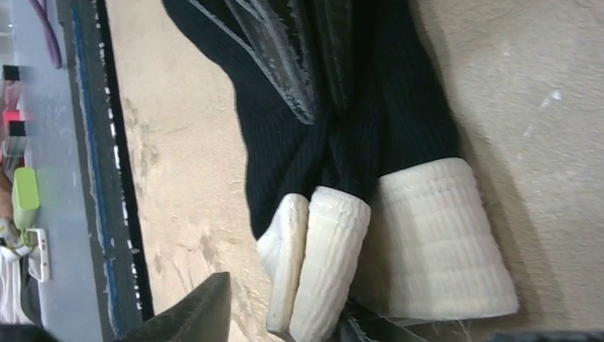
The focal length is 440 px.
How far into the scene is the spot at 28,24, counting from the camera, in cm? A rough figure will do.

66cm

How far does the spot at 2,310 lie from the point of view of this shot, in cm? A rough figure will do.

98cm

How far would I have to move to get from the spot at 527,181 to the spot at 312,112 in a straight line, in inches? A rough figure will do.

2in

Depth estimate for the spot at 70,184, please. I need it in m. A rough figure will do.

0.47m

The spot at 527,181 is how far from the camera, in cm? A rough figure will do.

10cm

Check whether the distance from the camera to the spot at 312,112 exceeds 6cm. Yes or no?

yes

